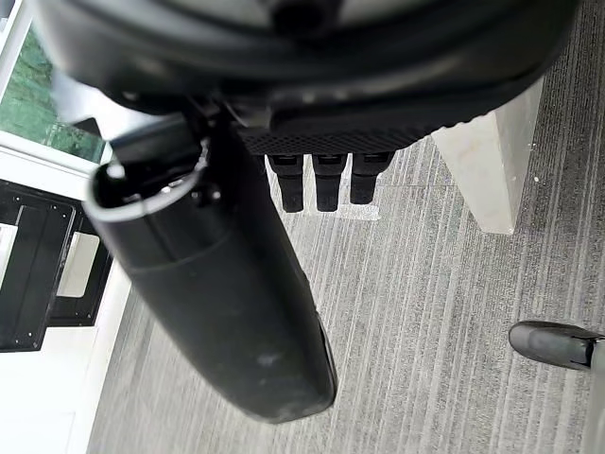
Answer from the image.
How far away does point (37, 183) sit from the point where this was shot? A rough figure will do. Answer: 1105 mm
In three-dimensional space, how far apart are point (481, 262) and point (142, 389)? A rough figure will do. Answer: 1340 mm
Check whether point (27, 161) lies at a greater depth than point (426, 197). (yes/no) Answer: Yes
Is point (481, 262) in front of point (44, 183), as seen from the camera? (yes/no) Answer: Yes
Estimate depth: point (421, 318). A rough figure will do. Answer: 630 mm
If you measured straight from point (27, 161) to point (426, 197) with a ruler, what would you get? A rough figure will do. Answer: 1423 mm
